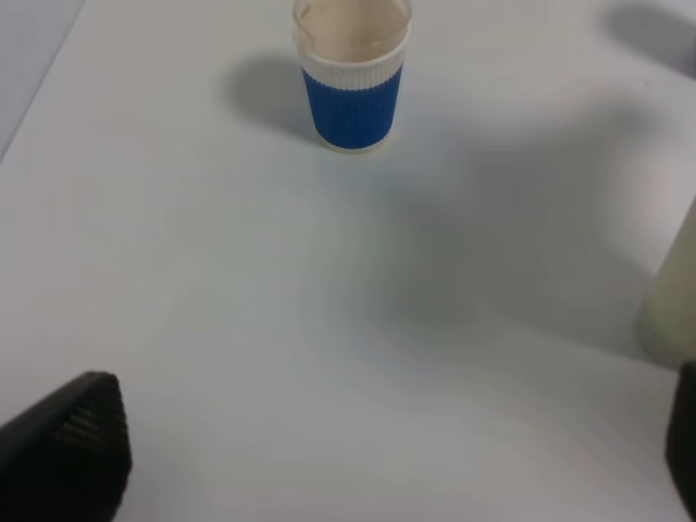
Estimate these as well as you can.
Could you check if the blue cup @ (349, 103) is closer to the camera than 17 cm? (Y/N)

N.

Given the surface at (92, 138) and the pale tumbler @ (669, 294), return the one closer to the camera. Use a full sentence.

From the camera's viewpoint, the closer of the surface at (92, 138) and the pale tumbler @ (669, 294) is the pale tumbler @ (669, 294).

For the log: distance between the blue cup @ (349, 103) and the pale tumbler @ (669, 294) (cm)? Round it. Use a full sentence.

The estimated distance from the pale tumbler @ (669, 294) to the blue cup @ (349, 103) is 21 cm.

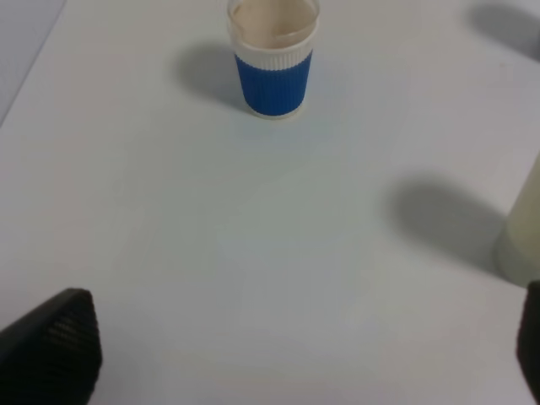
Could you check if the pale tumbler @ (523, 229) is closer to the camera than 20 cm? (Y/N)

N.

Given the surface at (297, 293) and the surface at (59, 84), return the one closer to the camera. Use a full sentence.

From the camera's viewpoint, the closer of the surface at (297, 293) and the surface at (59, 84) is the surface at (297, 293).

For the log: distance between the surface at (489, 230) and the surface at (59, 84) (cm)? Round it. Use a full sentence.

The estimated distance from the surface at (59, 84) to the surface at (489, 230) is 41 cm.

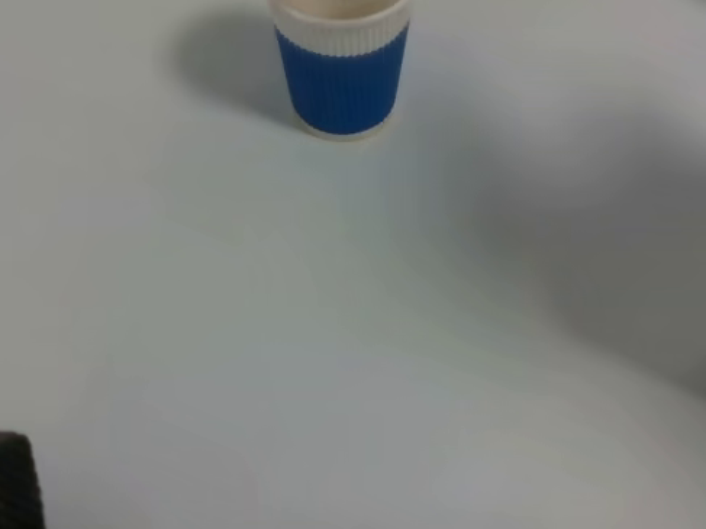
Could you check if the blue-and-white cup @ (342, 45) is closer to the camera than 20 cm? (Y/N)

N.

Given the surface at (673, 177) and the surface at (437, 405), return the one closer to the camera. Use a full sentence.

From the camera's viewpoint, the closer of the surface at (673, 177) and the surface at (437, 405) is the surface at (437, 405).

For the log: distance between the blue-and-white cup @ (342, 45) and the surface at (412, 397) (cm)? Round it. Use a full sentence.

The estimated distance from the surface at (412, 397) to the blue-and-white cup @ (342, 45) is 16 cm.

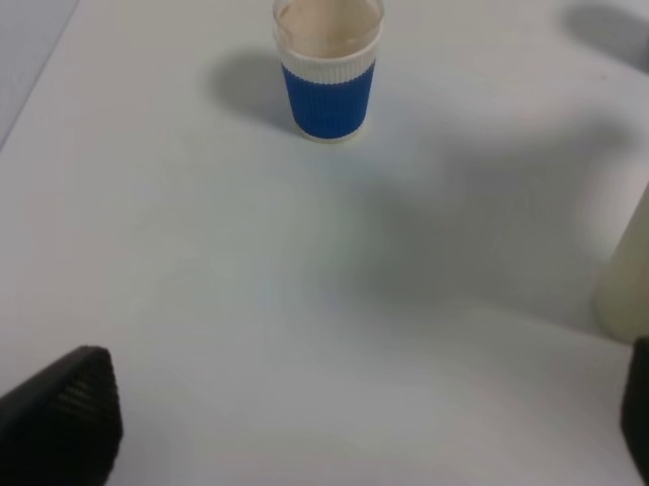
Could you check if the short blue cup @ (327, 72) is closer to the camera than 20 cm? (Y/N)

N.

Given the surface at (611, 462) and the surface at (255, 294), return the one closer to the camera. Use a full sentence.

From the camera's viewpoint, the closer of the surface at (611, 462) and the surface at (255, 294) is the surface at (611, 462).

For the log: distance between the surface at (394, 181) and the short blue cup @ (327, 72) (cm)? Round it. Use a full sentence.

The estimated distance from the short blue cup @ (327, 72) to the surface at (394, 181) is 9 cm.

